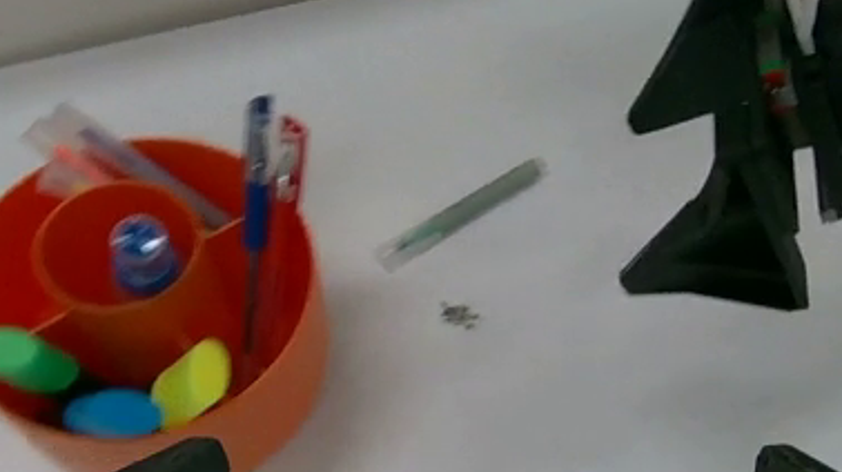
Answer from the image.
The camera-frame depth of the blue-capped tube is 0.311 m.
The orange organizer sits 0.315 m from the camera.
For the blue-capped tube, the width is 0.024 m.
